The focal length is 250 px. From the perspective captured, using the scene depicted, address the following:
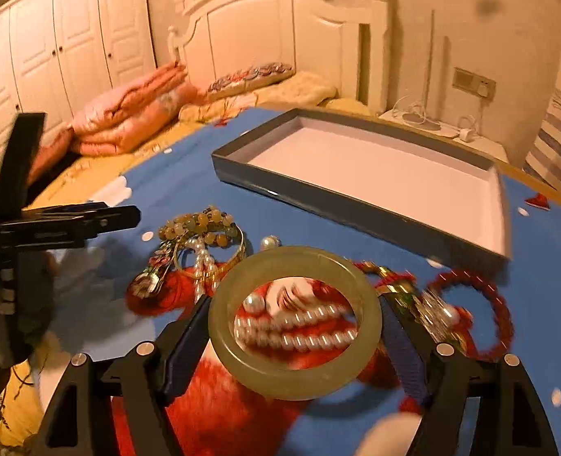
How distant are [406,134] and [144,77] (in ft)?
3.97

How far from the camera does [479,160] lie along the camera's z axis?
0.23 metres

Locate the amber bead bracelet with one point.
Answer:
[200, 226]

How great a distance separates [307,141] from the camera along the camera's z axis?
322 mm

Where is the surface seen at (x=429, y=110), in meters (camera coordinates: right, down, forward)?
(0.596, -0.487, 0.813)

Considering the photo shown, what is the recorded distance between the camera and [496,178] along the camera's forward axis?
196 mm

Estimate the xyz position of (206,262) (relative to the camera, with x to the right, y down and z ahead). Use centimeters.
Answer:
(-5.5, 2.6, 18.0)

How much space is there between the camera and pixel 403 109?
87.7cm

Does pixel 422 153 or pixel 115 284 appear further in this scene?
pixel 422 153

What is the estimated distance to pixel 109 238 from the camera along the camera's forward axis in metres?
0.22

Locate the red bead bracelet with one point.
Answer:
(472, 315)

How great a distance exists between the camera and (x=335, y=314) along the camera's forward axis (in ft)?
0.48

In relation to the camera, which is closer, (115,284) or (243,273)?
(243,273)

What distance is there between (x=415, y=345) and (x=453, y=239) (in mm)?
110

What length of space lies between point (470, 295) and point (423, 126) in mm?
800

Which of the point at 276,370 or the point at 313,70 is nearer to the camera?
the point at 276,370

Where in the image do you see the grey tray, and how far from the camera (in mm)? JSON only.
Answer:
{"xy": [334, 209], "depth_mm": 200}

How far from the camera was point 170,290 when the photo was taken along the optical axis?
6.77 inches

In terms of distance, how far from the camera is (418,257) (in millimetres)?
172

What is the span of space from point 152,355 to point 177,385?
0.042ft

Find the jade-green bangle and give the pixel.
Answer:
[295,325]
